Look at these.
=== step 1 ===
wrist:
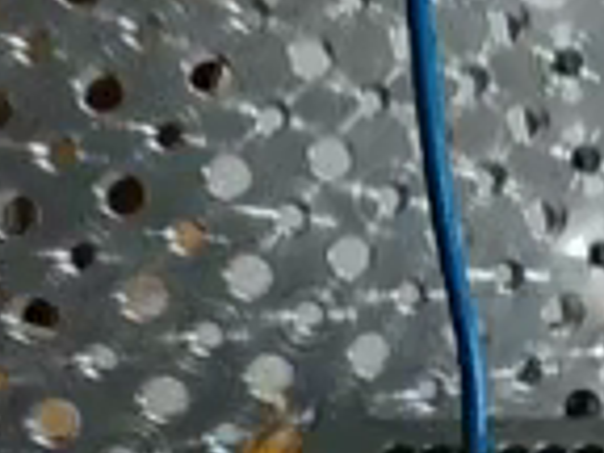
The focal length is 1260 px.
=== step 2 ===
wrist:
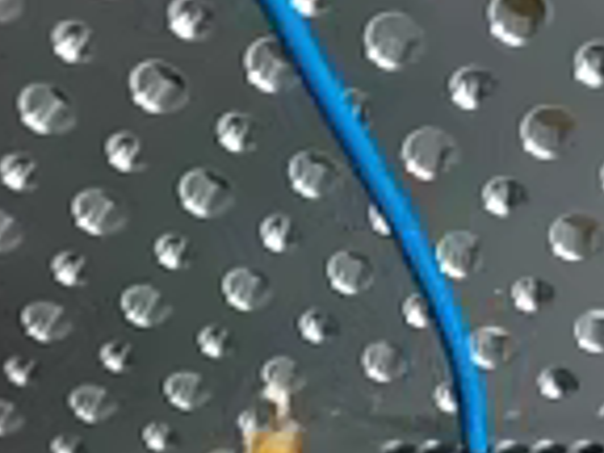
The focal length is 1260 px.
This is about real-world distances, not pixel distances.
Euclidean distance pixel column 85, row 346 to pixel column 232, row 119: 58 mm
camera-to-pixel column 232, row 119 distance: 214 mm
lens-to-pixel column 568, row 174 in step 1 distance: 251 mm
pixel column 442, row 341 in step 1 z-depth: 248 mm
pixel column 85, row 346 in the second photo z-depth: 244 mm
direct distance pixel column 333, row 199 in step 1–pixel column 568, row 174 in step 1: 48 mm
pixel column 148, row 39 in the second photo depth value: 207 mm
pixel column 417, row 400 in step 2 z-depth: 234 mm
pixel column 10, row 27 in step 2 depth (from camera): 211 mm
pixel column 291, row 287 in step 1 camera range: 248 mm
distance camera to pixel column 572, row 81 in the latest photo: 194 mm
